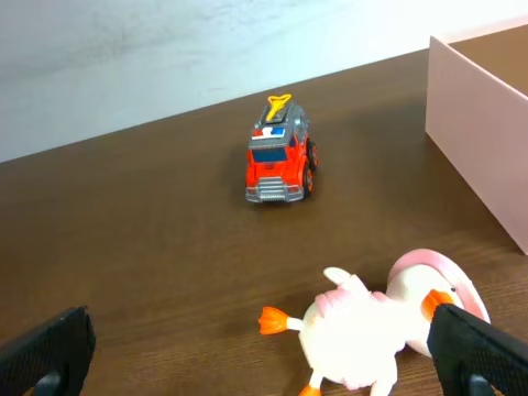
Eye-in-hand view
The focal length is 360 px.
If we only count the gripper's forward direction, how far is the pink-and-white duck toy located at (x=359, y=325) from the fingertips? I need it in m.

0.072

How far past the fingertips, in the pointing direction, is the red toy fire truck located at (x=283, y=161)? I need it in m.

0.237

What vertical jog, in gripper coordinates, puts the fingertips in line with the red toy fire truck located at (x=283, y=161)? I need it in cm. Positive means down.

4.1

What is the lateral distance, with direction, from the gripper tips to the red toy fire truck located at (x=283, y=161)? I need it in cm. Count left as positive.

-1.8

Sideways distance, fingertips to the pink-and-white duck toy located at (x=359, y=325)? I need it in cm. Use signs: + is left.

-5.2

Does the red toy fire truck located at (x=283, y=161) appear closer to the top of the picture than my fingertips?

yes

